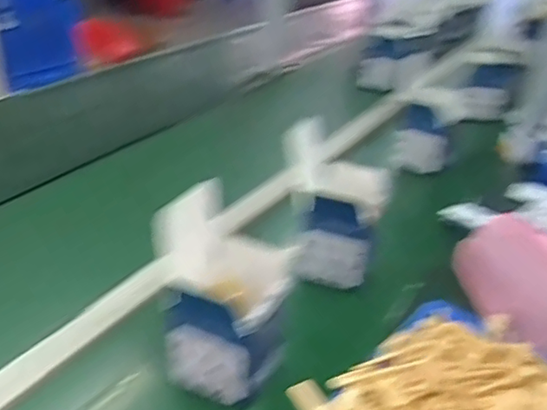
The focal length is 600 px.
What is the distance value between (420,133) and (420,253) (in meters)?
0.201

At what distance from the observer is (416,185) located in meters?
1.000

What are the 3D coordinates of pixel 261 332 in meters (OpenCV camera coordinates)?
(-0.010, 0.112, 0.516)

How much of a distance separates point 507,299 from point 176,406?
0.393 m

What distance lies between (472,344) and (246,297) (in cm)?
22.2

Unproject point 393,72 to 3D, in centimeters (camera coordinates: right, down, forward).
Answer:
(23.7, -25.7, 118.7)

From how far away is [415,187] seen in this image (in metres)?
1.001

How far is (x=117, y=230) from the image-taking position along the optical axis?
2.774 feet

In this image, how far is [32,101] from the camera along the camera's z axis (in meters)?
0.966

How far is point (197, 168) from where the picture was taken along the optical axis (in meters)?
1.243

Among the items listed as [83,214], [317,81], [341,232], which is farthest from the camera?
[317,81]

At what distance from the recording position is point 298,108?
1.296 m

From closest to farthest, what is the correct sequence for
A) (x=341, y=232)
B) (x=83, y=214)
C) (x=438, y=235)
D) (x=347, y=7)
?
1. (x=341, y=232)
2. (x=83, y=214)
3. (x=438, y=235)
4. (x=347, y=7)

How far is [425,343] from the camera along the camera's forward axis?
0.550 m

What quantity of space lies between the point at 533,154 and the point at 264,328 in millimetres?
646

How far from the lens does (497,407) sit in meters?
0.463

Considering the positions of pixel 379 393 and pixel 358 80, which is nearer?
pixel 379 393

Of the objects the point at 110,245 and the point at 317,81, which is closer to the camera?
the point at 110,245

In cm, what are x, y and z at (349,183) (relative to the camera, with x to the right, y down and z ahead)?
(9.4, -2.5, 73.4)

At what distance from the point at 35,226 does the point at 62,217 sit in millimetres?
37

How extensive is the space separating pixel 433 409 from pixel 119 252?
0.522 metres

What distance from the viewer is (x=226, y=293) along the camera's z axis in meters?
0.551

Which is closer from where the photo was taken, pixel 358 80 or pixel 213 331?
pixel 213 331
